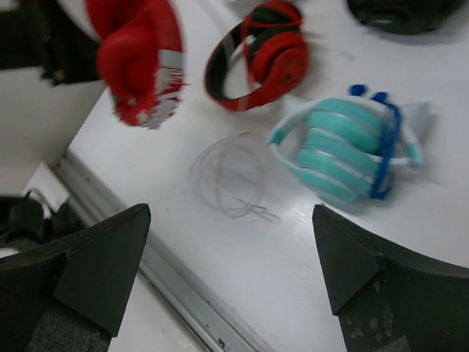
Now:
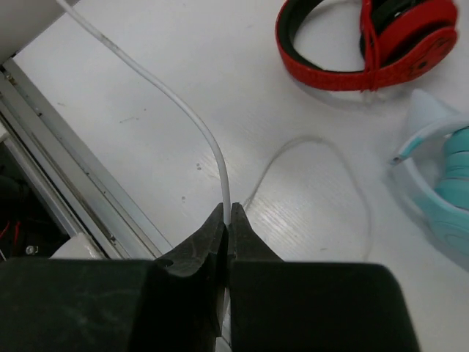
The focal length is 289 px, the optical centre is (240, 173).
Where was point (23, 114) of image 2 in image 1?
[78, 181]
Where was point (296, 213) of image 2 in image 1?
[234, 200]
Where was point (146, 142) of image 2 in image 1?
[144, 179]
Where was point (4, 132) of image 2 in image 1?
[68, 194]
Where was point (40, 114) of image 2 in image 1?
[88, 179]
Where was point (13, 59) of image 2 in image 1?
[69, 148]
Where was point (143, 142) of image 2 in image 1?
[142, 179]
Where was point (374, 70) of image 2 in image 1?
[255, 90]
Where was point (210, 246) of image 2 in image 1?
on the gripper
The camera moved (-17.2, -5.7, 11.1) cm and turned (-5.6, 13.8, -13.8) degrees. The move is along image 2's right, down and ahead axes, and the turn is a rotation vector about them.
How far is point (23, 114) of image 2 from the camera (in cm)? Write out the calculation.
In image 1: (78, 181)
Lens distortion: small
With the camera's turn undone = (78, 181) rotated by (5.6, -13.8, 13.8) degrees = (-25, 95)
Shift in x = -25 - 23 = -48 px
Pixels from centre = -25 - 240 = -265 px
Depth = (focal length * move right - pixels from centre * move ahead) / shift = (289 * (-17.2) - (-265) * 11.1) / (-48) = (-4970.8 - (-2941.5)) / (-48) = -2029.3 / (-48) = 42.3 cm
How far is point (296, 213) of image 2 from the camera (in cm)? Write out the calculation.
In image 1: (234, 200)
Lens distortion: small
With the camera's turn undone = (234, 200) rotated by (5.6, -13.8, 13.8) degrees = (160, 161)
Shift in x = 160 - 296 = -136 px
Pixels from centre = 160 - 240 = -80 px
Depth = (focal length * move right - pixels from centre * move ahead) / shift = (289 * (-17.2) - (-80) * 11.1) / (-136) = (-4970.8 - (-888)) / (-136) = -4082.8 / (-136) = 30.0 cm
